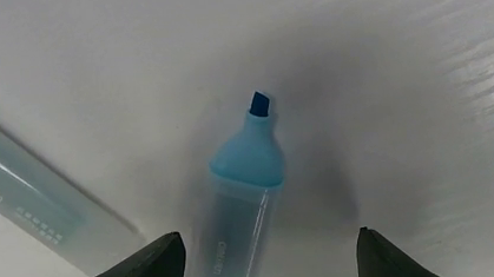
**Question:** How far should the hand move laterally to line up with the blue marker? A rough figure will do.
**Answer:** 1 centimetre left

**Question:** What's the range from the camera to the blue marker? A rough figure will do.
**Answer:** approximately 15 centimetres

